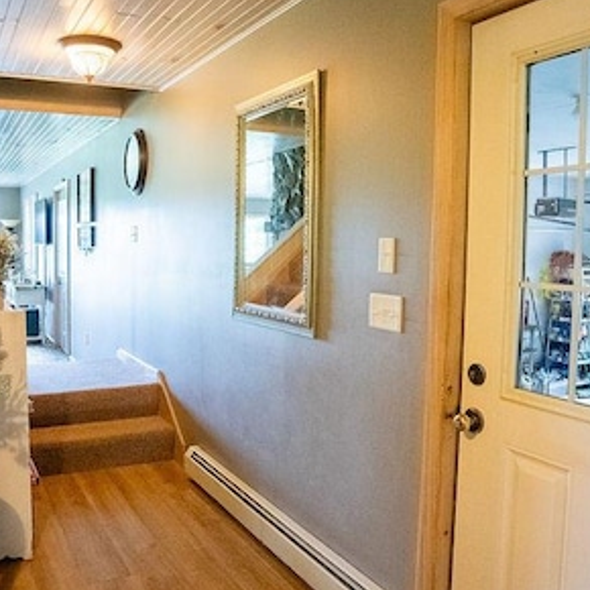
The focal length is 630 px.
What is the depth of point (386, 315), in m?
2.096
